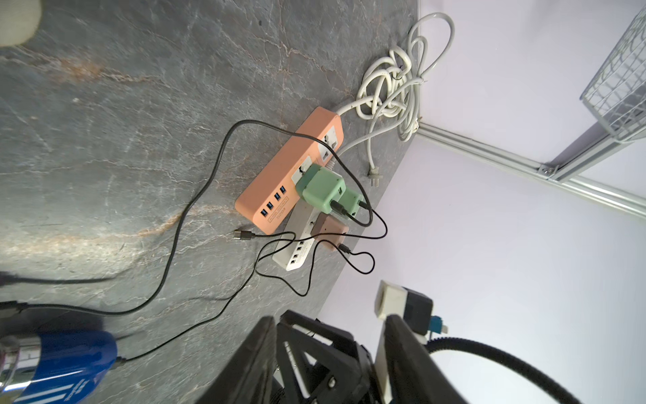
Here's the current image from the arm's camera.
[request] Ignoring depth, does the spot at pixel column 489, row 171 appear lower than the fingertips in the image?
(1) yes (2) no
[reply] (2)
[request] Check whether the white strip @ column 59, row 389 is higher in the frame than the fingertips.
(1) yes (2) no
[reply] (2)
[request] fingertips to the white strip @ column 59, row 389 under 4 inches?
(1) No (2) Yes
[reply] (1)
